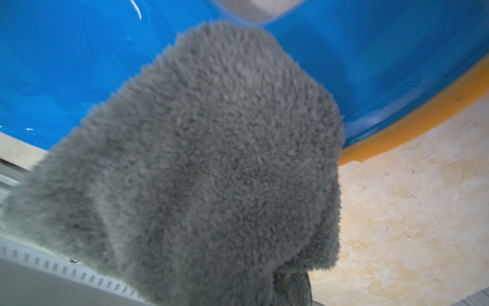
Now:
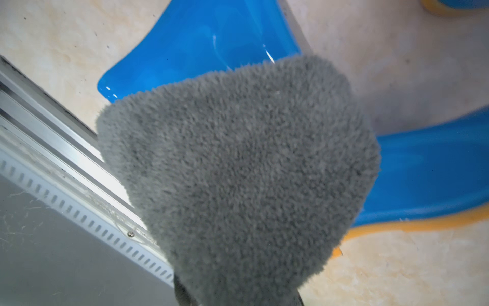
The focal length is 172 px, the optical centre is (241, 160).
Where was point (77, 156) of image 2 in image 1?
out of view
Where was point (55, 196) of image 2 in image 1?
out of view
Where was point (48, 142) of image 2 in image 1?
out of view
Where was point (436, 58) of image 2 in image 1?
out of view
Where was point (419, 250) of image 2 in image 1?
[422, 203]
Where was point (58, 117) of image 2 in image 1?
out of view
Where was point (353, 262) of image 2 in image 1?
[345, 234]
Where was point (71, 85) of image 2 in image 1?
out of view
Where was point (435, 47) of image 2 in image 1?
out of view
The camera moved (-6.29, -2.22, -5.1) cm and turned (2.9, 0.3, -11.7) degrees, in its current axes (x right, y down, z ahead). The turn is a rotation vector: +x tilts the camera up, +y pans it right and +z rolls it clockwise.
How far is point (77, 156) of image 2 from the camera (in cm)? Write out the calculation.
In image 1: out of view, so can't triangulate
Depth ≈ 21.9 cm
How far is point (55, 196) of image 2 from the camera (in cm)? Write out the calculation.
In image 1: out of view, so can't triangulate
Depth ≈ 24.5 cm
